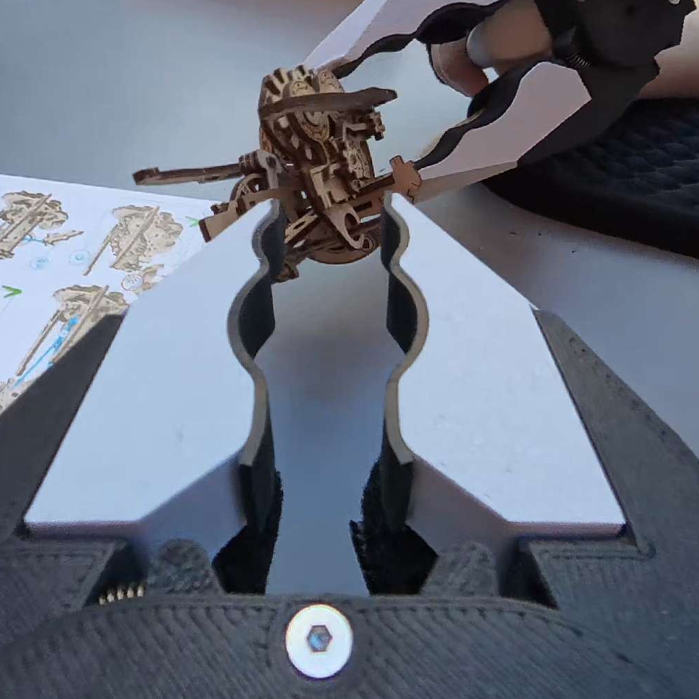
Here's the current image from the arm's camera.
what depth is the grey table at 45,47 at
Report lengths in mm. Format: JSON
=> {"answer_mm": 352}
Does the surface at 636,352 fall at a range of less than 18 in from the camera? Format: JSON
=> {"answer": true}
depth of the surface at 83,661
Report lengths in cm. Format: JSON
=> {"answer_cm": 5.4}
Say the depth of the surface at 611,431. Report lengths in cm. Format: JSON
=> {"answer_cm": 7.8}
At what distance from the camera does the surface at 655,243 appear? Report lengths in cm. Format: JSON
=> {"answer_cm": 28.1}
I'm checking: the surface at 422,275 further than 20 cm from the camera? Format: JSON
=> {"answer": false}
